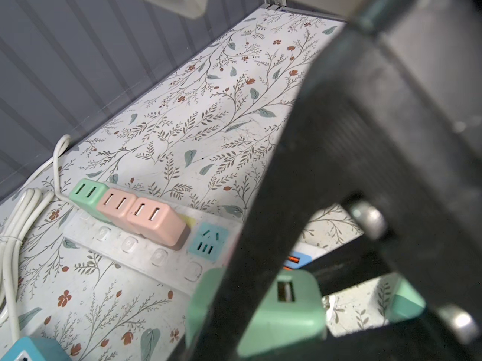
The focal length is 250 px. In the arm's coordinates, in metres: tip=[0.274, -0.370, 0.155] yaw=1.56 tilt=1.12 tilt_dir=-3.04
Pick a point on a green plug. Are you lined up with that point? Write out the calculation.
Green plug: pixel (289, 316)
Where the gripper would land, going straight down: (254, 341)
Error right in the picture ≈ 0.016 m
Error up in the picture ≈ 0.000 m
Picture right, in the arm's axes = (cos(yaw), sin(yaw)) = (cos(1.56), sin(1.56)) = (0.011, 1.000)
Picture up, in the arm's axes = (-sin(yaw), cos(yaw)) = (-1.000, 0.011)
Move = error right · picture right + error up · picture up = 0.016 · (0.011, 1.000) + 0.000 · (-1.000, 0.011) = (0.000, 0.016) m
Goal = tip + move = (0.274, -0.370) + (0.000, 0.016) = (0.274, -0.354) m
Length of the move = √(0.000² + 0.016²) = 0.016 m
Lined up (within 0.02 m)? 0.016 < 0.02, so yes
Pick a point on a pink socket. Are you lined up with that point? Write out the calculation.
Pink socket: pixel (153, 219)
Where the gripper would land, going straight down: (254, 341)
Error right in the picture ≈ -0.103 m
Error up in the picture ≈ 0.102 m
Picture right, in the arm's axes = (cos(yaw), sin(yaw)) = (cos(1.56), sin(1.56)) = (0.011, 1.000)
Picture up, in the arm's axes = (-sin(yaw), cos(yaw)) = (-1.000, 0.011)
Move = error right · picture right + error up · picture up = -0.103 · (0.011, 1.000) + 0.102 · (-1.000, 0.011) = (-0.103, -0.102) m
Goal = tip + move = (0.274, -0.370) + (-0.103, -0.102) = (0.171, -0.472) m
Length of the move = √((-0.103)² + (-0.102)²) = 0.145 m
Lined up (within 0.02 m)? 0.145 ≥ 0.02, so no
